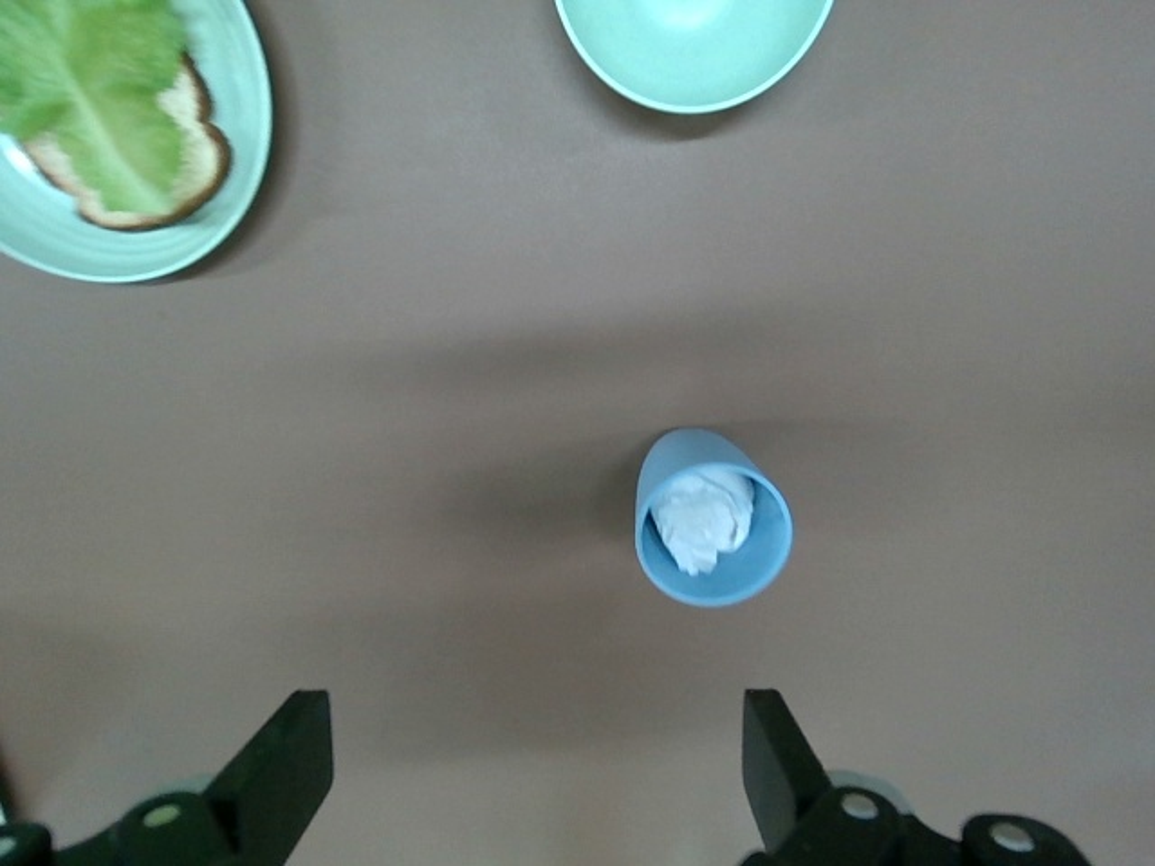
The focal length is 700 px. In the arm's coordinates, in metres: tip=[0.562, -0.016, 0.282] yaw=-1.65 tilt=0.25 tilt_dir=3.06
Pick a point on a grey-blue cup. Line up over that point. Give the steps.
Grey-blue cup: at (711, 524)
Spot straight below the gripper: (565, 389)
Error right in the picture ≈ 0.082 m
Error up in the picture ≈ -0.063 m
Picture right, in the arm's axes = (cos(yaw), sin(yaw)) = (cos(-1.65), sin(-1.65)) = (-0.079, -0.997)
Picture up, in the arm's axes = (-sin(yaw), cos(yaw)) = (0.997, -0.079)
Move = error right × picture right + error up × picture up = 0.082 × (-0.079, -0.997) + (-0.063) × (0.997, -0.079) = (-0.069, -0.077) m
Target = tip + move = (0.562, -0.016) + (-0.069, -0.077) = (0.493, -0.093) m
Distance to move = √((-0.069)² + (-0.077)²) = 0.103 m
Lined up before moving (within 0.02 m)? 0.103 ≥ 0.02, so no
